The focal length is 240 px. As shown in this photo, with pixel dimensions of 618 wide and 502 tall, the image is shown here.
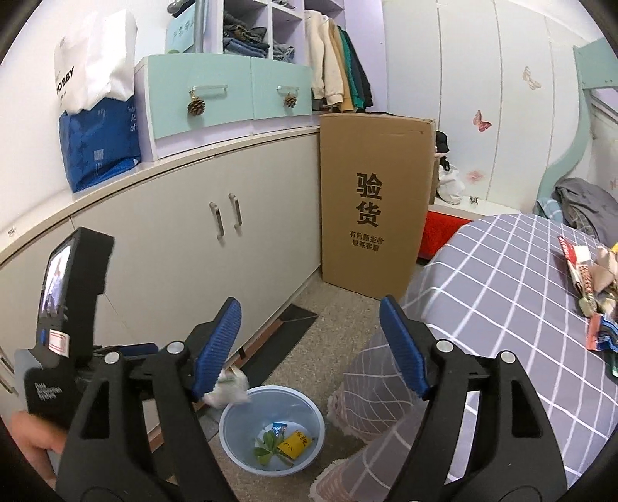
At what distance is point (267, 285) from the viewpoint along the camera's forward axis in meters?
0.89

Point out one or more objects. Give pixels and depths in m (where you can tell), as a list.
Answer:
- yellow wrapper (296,444)
- table (502,278): 0.174 m
- leaf (270,445)

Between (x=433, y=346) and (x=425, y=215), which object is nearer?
(x=433, y=346)

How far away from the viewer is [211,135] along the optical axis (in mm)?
626

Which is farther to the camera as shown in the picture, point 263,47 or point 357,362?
point 263,47

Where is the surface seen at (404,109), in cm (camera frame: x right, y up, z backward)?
(58.2, 80.2, -124.9)

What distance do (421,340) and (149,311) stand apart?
0.60 metres

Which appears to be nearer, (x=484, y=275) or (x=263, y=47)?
(x=484, y=275)

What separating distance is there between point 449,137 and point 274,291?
52.24 inches

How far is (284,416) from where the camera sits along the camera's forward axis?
0.57m

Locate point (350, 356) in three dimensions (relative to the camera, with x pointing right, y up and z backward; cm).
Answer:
(15.7, -46.9, -85.4)

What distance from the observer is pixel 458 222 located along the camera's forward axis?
1.09 m

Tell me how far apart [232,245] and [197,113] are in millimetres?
400

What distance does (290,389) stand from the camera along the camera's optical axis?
502 millimetres

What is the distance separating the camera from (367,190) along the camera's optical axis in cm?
90.7

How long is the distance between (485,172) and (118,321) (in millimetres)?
1816

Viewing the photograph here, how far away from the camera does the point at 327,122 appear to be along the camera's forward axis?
2.806ft

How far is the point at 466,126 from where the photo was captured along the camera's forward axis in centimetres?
109.9
